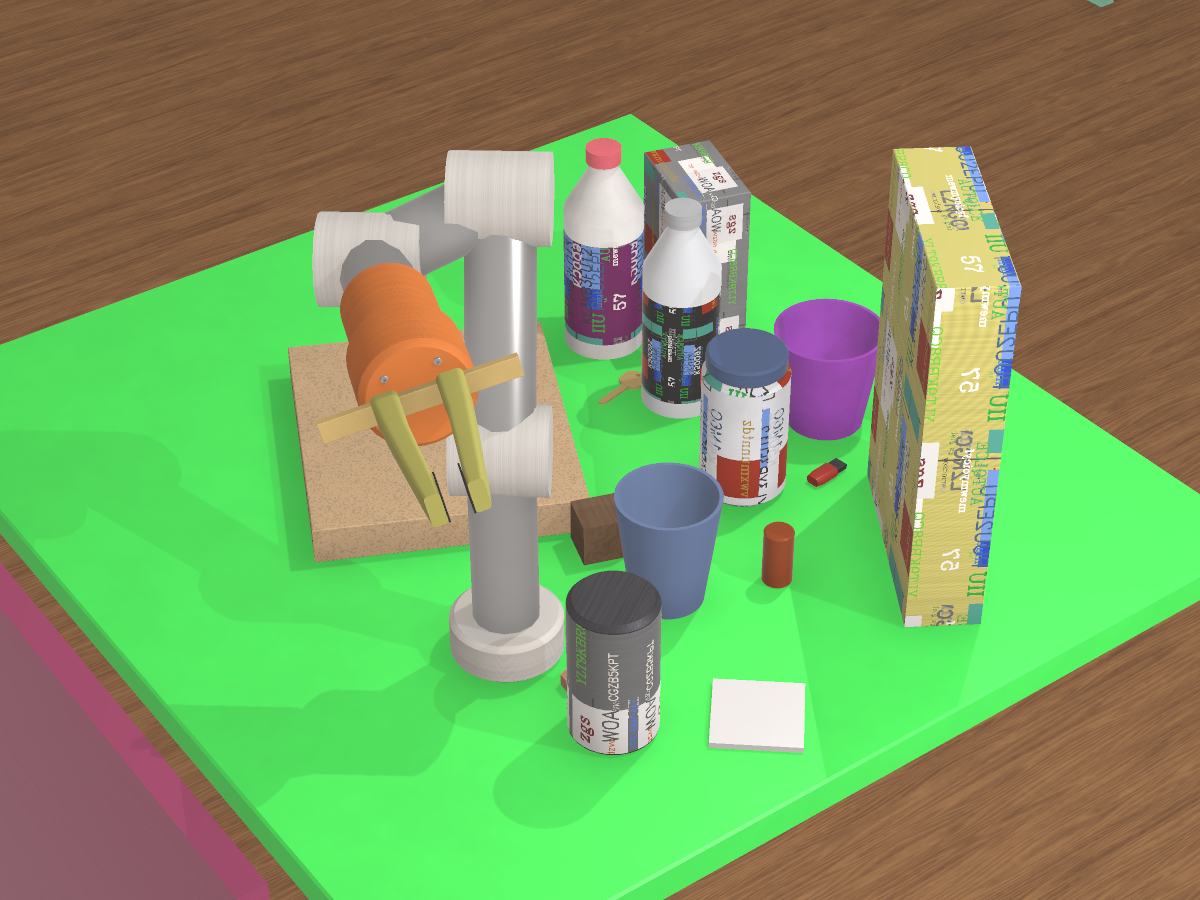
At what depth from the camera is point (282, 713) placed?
176.3 cm

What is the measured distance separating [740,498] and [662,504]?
106 millimetres

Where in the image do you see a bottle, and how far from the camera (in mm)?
(678, 312), 1981 mm

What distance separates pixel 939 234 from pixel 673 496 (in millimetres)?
298

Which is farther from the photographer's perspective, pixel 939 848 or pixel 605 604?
pixel 939 848

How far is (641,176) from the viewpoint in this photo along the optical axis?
235.9 centimetres

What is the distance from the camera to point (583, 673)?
1.685m

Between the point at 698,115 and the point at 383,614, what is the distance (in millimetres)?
2596

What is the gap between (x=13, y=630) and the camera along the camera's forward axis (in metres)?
1.568

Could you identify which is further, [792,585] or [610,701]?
[792,585]

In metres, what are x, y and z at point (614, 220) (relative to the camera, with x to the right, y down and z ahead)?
(0.012, -0.191, 2.034)

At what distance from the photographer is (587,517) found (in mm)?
1883

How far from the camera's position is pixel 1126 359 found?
3.720 m

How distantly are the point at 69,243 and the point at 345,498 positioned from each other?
2.219m

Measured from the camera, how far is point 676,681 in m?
1.788

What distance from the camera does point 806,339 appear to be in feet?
6.691

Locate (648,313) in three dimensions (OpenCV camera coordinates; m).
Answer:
(0.040, -0.112, 2.000)

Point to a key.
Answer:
[625,383]

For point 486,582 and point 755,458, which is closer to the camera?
point 486,582
